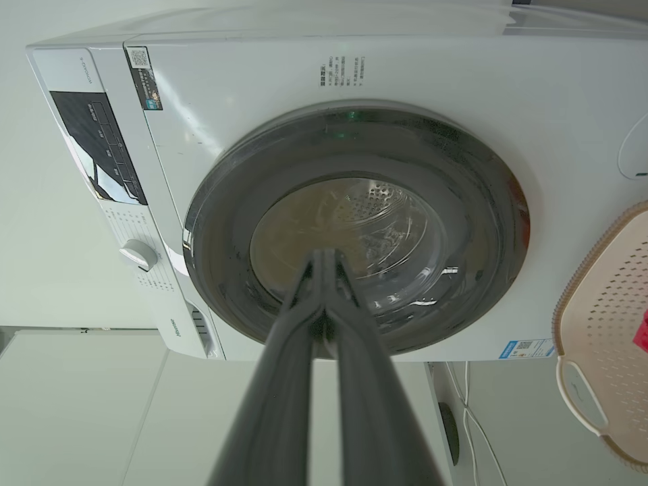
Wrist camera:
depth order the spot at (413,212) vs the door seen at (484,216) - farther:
the spot at (413,212)
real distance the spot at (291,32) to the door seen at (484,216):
31.9cm
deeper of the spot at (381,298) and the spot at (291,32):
the spot at (381,298)
